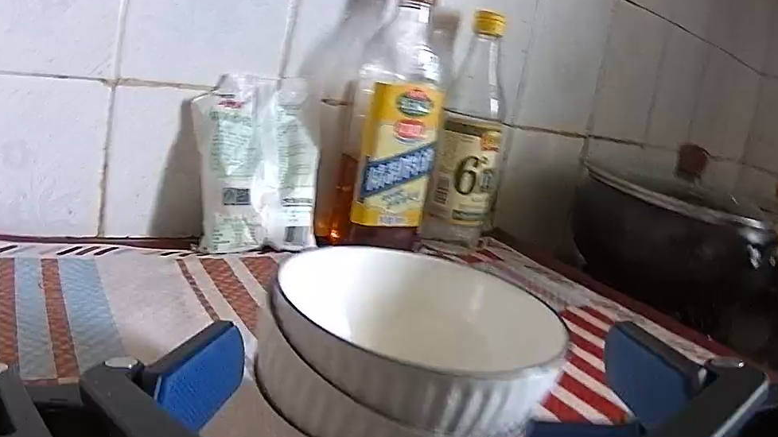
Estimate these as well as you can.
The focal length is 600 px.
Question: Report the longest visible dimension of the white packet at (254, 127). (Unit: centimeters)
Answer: around 14.9 cm

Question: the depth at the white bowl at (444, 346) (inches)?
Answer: around 10.0 in

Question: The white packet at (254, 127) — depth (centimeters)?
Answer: around 49.3 cm

